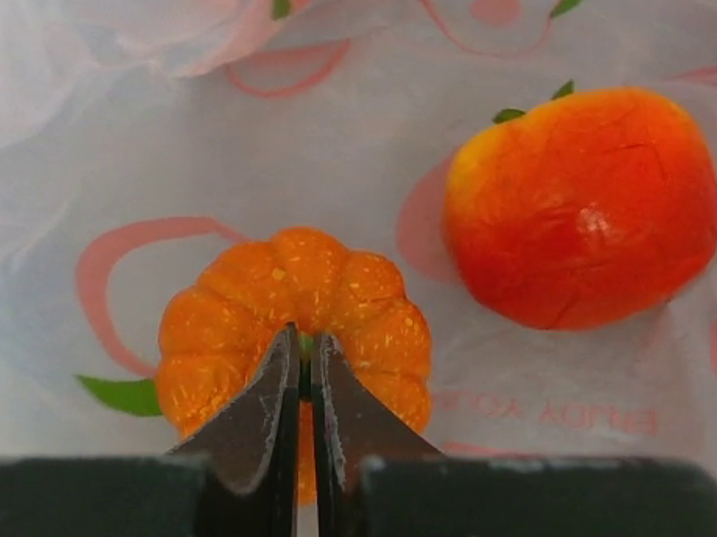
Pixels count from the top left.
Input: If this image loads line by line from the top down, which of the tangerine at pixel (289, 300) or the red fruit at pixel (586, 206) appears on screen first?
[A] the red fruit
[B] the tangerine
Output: [A]
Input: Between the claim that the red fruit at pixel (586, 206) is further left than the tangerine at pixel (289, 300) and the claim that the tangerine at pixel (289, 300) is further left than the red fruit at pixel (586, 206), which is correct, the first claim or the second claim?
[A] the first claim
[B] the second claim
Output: [B]
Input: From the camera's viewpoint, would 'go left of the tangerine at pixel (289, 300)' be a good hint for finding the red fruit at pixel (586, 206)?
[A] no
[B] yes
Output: [A]
